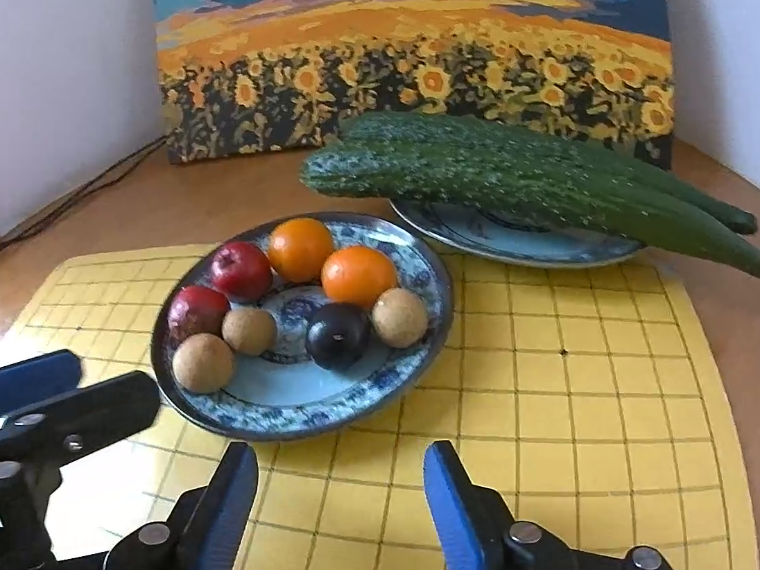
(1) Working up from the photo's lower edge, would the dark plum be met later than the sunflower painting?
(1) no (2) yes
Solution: 1
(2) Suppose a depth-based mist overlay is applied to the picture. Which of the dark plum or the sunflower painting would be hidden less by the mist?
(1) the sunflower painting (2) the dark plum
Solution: 2
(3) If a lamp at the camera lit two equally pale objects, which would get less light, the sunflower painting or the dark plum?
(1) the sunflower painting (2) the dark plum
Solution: 1
